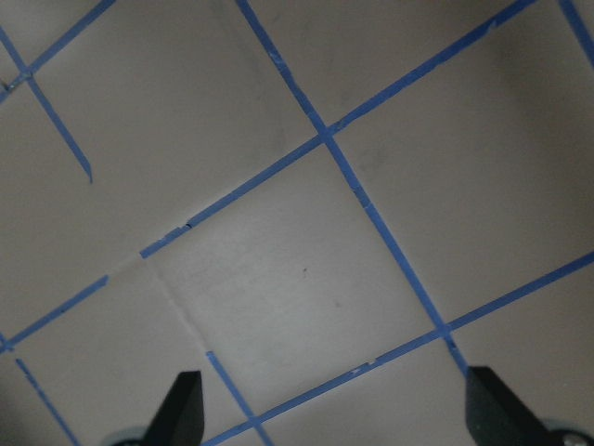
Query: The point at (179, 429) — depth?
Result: roughly 4.6 inches
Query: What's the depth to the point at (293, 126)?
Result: roughly 17.2 inches
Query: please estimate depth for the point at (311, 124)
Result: roughly 17.0 inches
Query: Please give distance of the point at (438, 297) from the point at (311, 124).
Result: roughly 8.8 inches
